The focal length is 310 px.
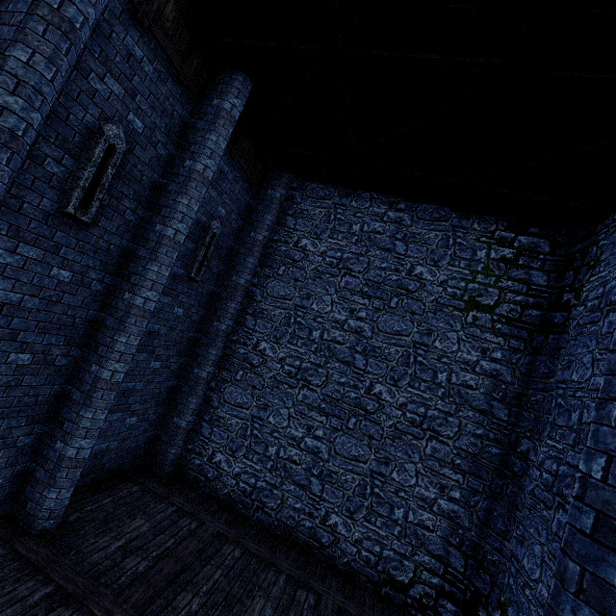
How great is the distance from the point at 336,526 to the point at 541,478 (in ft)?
15.6

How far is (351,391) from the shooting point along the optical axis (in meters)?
8.37

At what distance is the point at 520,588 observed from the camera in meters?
5.46

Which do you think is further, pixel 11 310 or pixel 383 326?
pixel 383 326

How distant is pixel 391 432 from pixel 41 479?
24.2 feet

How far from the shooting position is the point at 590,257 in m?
6.90

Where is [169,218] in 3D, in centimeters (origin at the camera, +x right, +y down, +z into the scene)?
(-280, -181, 625)

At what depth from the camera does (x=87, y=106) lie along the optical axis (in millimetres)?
4789

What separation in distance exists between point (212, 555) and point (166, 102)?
9293 mm

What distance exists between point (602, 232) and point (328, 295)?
6.43 metres

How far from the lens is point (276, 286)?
31.2 feet

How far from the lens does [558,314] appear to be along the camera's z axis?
7.26m

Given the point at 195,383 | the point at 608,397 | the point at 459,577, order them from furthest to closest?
the point at 195,383
the point at 459,577
the point at 608,397

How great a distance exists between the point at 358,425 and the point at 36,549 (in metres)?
6.69

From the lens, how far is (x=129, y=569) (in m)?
5.52

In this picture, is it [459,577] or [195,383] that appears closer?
[459,577]

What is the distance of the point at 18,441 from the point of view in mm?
5426

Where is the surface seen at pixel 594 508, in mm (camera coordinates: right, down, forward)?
(1939, 1359, 2086)

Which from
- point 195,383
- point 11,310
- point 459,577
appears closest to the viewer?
point 11,310

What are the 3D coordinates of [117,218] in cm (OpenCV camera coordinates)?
(-360, -170, 583)

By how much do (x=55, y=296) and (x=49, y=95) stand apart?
3057 millimetres

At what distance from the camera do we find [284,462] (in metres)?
8.38

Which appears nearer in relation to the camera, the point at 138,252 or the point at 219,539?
the point at 138,252
